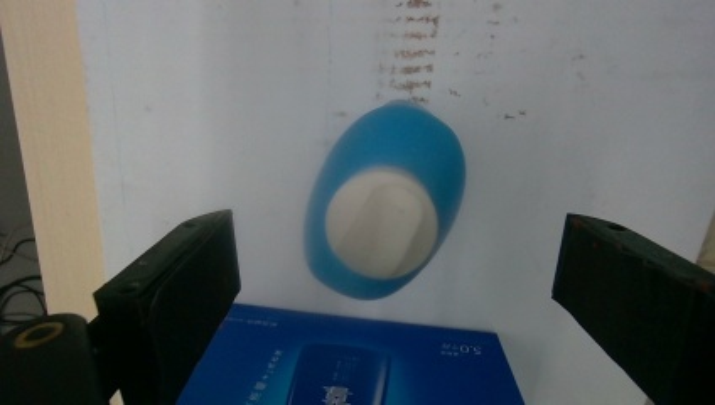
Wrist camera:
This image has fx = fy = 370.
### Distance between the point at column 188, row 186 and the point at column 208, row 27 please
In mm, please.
About 124 millimeters.

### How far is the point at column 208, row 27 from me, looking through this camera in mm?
About 270 millimeters.

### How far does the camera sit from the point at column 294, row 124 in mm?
About 284 millimeters.

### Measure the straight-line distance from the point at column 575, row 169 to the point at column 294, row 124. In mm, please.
About 221 millimeters.

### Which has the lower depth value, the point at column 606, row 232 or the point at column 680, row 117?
The point at column 606, row 232.

